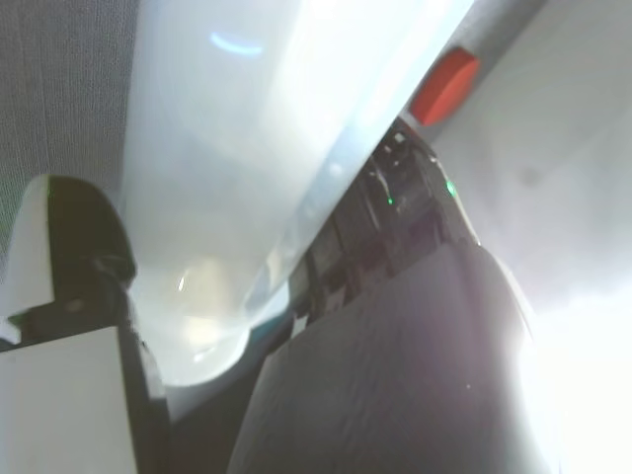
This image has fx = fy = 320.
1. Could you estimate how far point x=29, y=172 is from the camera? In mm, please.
103
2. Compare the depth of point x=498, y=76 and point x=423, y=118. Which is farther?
point x=498, y=76
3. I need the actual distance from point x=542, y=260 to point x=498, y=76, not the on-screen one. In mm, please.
179
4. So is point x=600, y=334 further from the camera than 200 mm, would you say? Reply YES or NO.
YES
